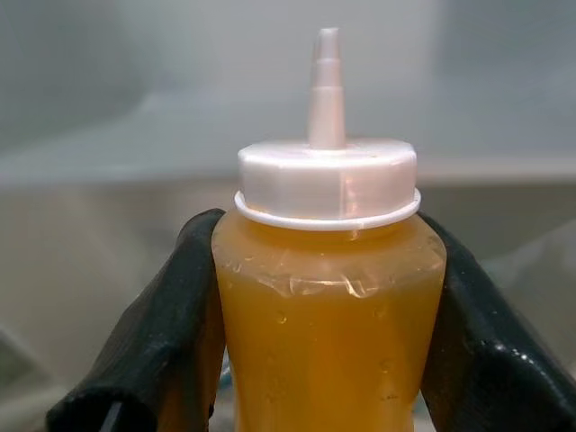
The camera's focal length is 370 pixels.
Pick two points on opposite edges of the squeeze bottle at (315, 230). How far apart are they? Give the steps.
Actual size ≈ 4.1 cm
Endpoints: (215, 230), (432, 230)
Apparent size = 432 − 215 = 217 px
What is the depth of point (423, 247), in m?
0.065
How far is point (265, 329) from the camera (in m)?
0.062
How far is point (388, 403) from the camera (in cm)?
6.7
